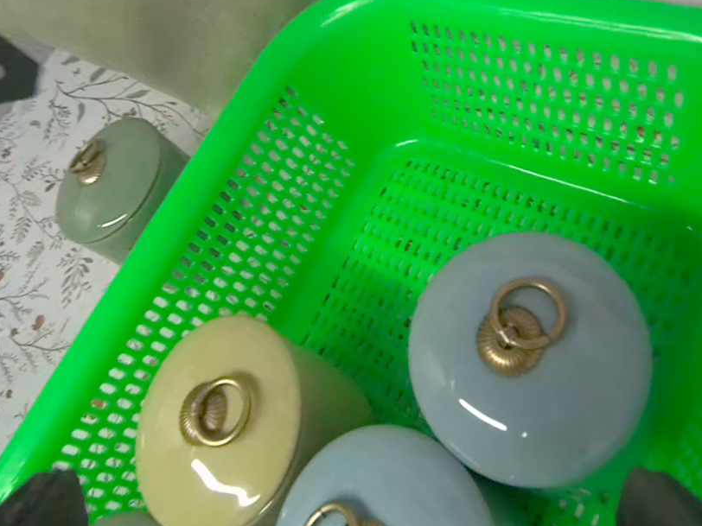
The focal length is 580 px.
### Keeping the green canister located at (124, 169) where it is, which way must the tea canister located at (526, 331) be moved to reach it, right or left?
left

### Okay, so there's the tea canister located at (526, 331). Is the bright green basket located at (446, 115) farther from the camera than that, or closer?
farther

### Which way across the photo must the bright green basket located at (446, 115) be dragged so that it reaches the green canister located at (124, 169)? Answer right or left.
left

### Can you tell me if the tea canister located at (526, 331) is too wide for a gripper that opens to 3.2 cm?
Yes.

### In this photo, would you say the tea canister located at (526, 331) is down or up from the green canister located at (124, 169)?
down

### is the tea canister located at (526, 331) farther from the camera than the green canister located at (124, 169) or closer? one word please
closer

